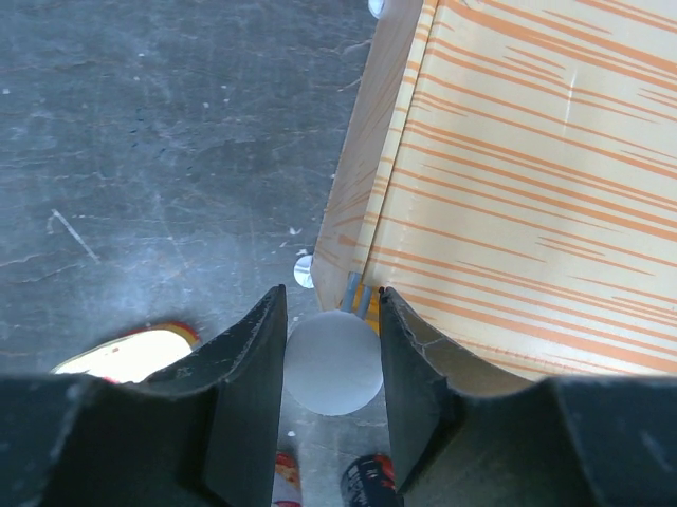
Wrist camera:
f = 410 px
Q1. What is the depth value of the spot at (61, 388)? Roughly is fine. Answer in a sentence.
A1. In this image, the depth of the spot at (61, 388) is roughly 33 millimeters.

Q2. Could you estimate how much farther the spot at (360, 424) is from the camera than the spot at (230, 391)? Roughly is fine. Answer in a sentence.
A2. The spot at (360, 424) is farther from the camera than the spot at (230, 391) by 402 millimeters.

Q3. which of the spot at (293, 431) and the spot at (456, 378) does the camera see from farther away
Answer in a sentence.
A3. Of the spot at (293, 431) and the spot at (456, 378), the more remote from the camera is the spot at (293, 431).

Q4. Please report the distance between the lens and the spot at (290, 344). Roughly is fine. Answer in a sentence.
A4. Measured from the camera, the spot at (290, 344) is 144 millimeters away.

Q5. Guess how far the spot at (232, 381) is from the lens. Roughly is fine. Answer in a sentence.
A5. The spot at (232, 381) lies at roughly 71 millimeters from the camera.

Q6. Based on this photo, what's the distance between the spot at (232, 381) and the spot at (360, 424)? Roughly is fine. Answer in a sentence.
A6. As the crow flies, the spot at (232, 381) to the spot at (360, 424) is 436 millimeters.

